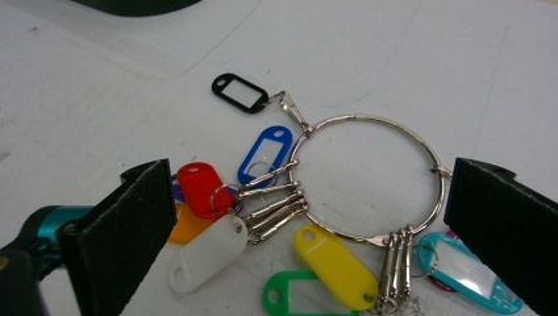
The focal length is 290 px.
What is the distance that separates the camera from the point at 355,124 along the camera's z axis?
189 millimetres

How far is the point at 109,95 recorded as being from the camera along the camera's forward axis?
212 millimetres

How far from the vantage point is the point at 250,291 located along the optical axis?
0.138 meters

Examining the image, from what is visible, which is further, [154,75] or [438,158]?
[154,75]

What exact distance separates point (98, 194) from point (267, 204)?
0.337 ft

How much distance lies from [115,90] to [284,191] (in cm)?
15.4

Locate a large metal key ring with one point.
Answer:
[371,178]

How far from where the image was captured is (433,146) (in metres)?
0.177

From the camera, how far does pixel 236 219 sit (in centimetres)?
13.8

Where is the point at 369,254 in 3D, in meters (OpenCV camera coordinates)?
(0.046, 0.049, 0.144)

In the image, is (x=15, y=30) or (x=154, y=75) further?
(x=15, y=30)

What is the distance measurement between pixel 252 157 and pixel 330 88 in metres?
0.079

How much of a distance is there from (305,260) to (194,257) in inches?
2.13

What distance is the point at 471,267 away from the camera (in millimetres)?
135

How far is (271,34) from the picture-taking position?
0.795 ft

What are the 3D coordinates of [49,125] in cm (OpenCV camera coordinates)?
(-16.1, -2.2, 20.0)

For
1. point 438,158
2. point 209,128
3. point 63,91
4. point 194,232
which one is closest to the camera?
point 194,232

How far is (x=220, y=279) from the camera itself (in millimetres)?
142
